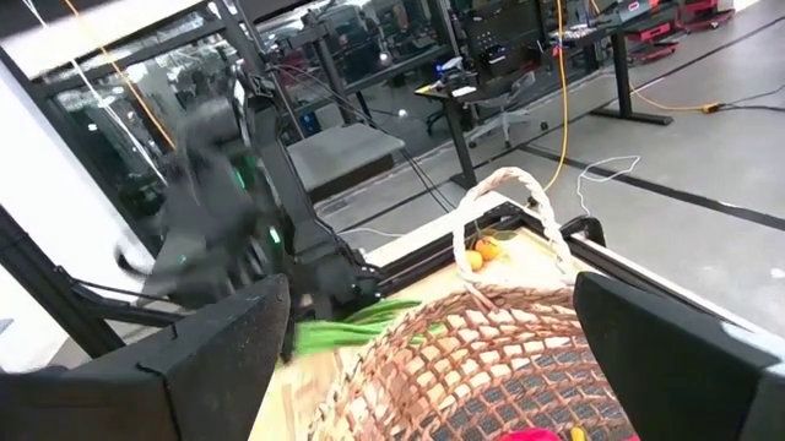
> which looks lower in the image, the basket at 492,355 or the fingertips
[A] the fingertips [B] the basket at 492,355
[B] the basket at 492,355
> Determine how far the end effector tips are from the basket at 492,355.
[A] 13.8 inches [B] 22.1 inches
[A] 13.8 inches
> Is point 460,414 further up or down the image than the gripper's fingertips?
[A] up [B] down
[B] down
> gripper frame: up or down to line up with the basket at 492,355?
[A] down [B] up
[A] down
